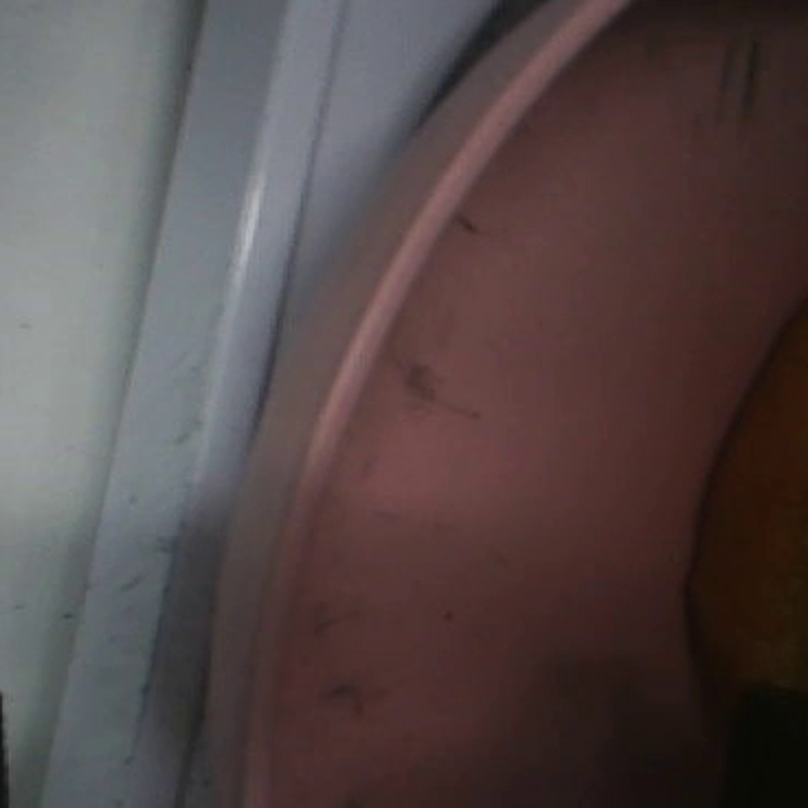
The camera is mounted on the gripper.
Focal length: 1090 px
Depth-wise, along the approach, the pink plate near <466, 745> lies in front of the fingers by four centimetres.
Aligning the TCP with the pink plate requires a shift to the right.
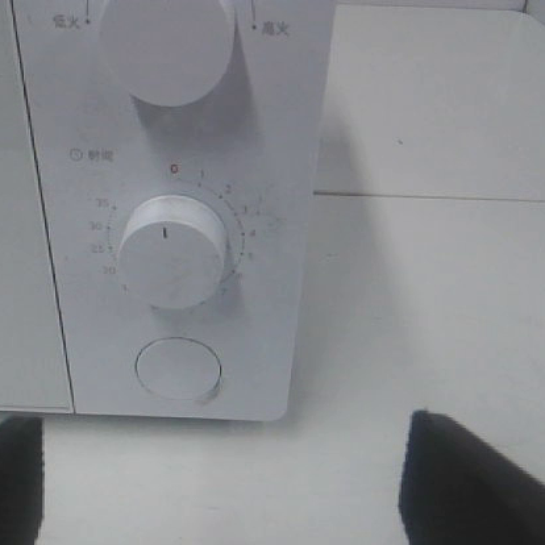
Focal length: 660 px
Depth-wise, along the approach, the microwave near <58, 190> lies in front of the fingers by twelve centimetres.
Aligning the TCP with the round button near <175, 367> requires a shift to the left.
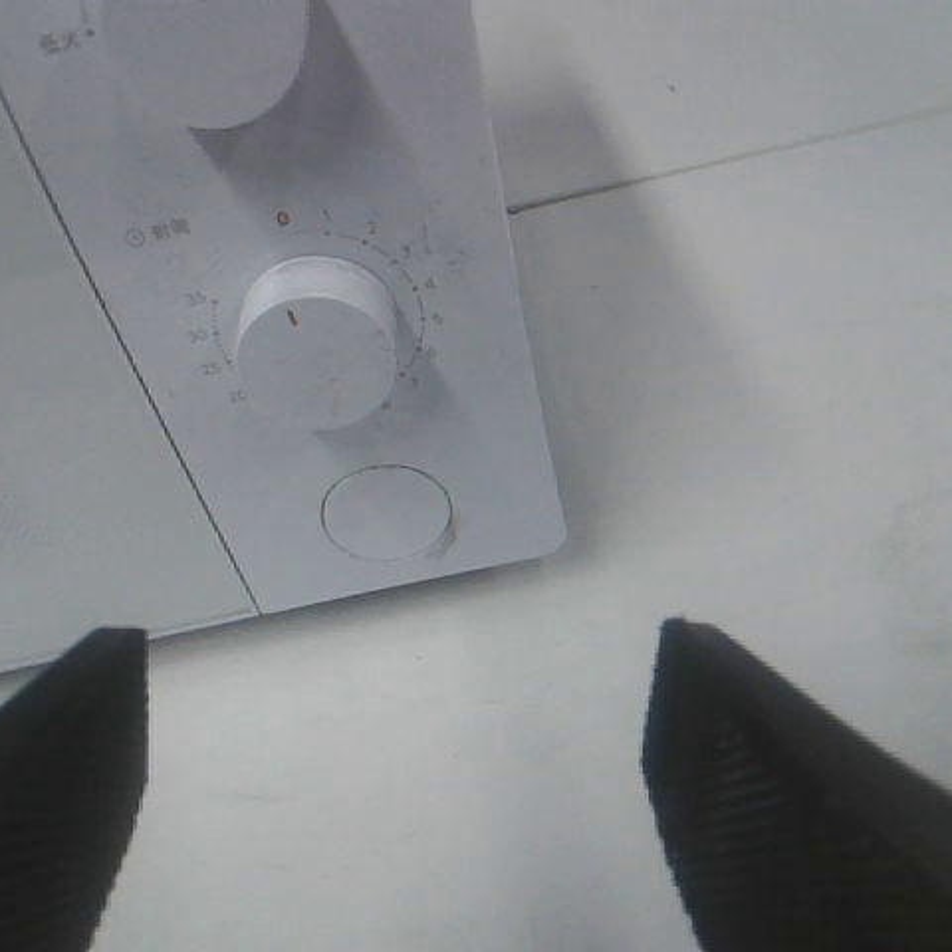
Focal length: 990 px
Depth-wise, along the approach, the round button near <385, 514> lies in front of the fingers by fourteen centimetres.
Aligning the TCP with the microwave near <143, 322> requires a shift to the left.
